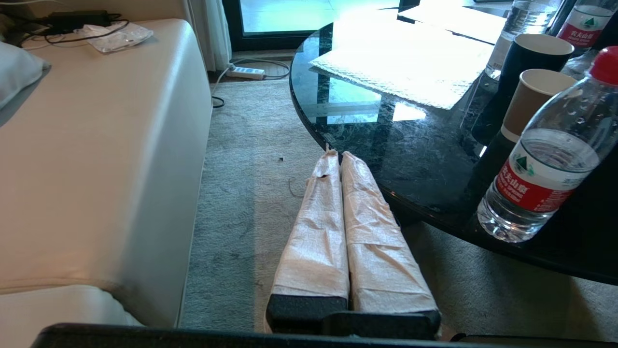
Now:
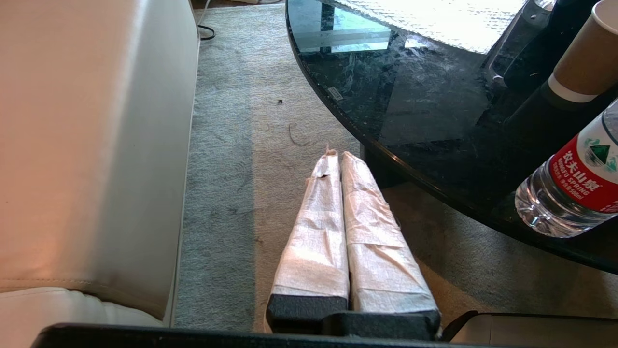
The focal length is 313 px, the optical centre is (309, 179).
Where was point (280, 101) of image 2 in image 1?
[281, 159]
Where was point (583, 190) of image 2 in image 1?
[519, 194]
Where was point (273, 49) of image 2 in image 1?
[275, 116]
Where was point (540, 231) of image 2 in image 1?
[498, 237]
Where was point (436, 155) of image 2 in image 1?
[413, 182]
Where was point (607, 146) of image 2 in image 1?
[525, 157]
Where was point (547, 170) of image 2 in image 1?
[494, 185]
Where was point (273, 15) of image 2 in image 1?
[276, 88]
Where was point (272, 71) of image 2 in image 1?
[274, 134]
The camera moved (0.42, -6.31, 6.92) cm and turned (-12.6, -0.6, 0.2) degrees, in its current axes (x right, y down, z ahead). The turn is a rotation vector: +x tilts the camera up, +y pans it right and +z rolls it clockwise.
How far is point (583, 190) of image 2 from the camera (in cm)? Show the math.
Same point in image 1: (519, 194)
Lens distortion: small
With the camera's turn undone = (519, 194) rotated by (12.6, 0.6, -0.2) degrees = (527, 124)
Shift in y = 124 − 190 = -66 px
Pixels from centre = 124 − 179 = -55 px
Depth = (focal length × move down − pixels from centre × move ahead) / shift = (313 × (-6.31) − (-55) × 6.92) / (-66) = (-1975.03 − (-380.6)) / (-66) = -1594.43 / (-66) = 24.2 cm
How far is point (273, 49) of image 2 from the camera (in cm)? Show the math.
Same point in image 1: (275, 116)
Lens distortion: small
With the camera's turn undone = (275, 116) rotated by (12.6, 0.6, -0.2) degrees = (276, 40)
Shift in y = 40 − 49 = -9 px, too small to triangulate
Depth by eye ≈ 115.7 cm
